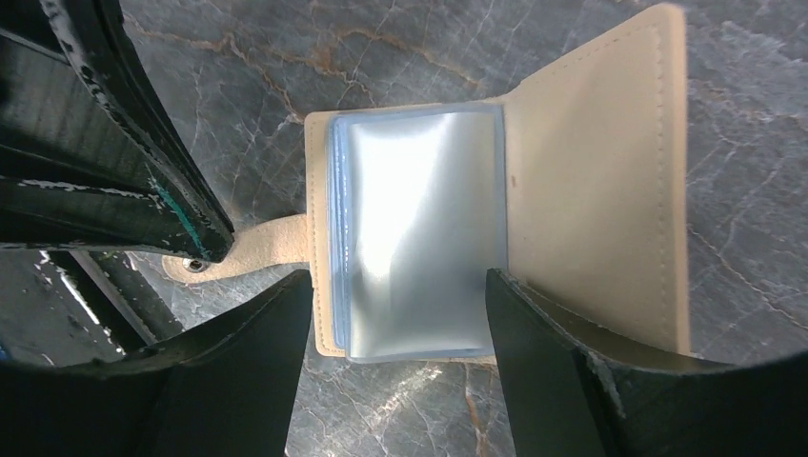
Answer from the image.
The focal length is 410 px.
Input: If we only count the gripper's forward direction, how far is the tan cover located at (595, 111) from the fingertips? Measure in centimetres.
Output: 1.2 cm.
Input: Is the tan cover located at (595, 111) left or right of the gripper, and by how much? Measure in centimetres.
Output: Right: 5.3 cm.
